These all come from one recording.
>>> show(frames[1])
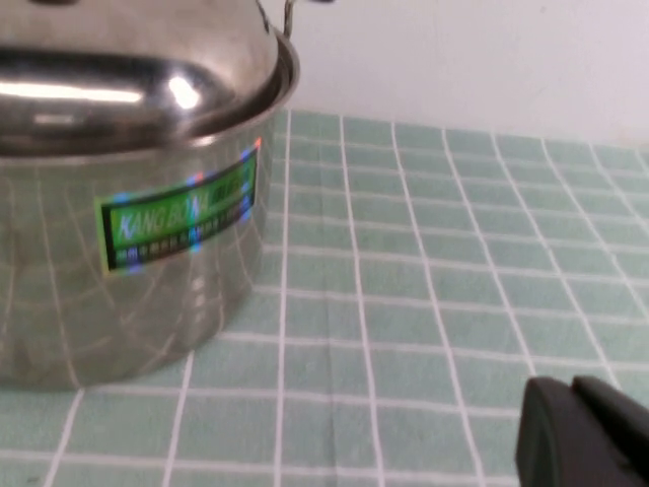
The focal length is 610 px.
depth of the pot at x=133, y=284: 27.1 centimetres.
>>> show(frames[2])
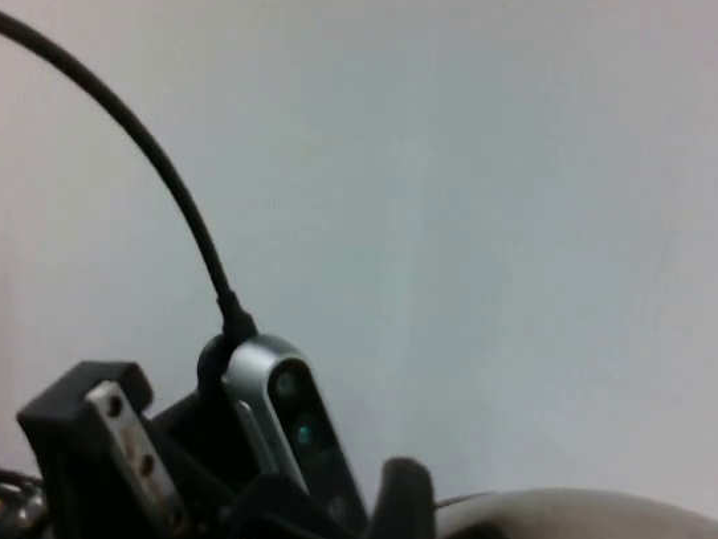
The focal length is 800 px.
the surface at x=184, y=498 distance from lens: 17.5 centimetres.
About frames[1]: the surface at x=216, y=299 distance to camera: 32.4 centimetres.
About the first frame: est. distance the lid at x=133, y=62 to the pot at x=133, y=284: 9.4 centimetres.
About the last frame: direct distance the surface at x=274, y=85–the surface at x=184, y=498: 43.4 centimetres.
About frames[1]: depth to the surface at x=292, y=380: 32.3 centimetres.
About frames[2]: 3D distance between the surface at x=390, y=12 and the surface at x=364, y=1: 1.8 centimetres.
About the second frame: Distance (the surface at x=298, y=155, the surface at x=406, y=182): 7.9 centimetres.
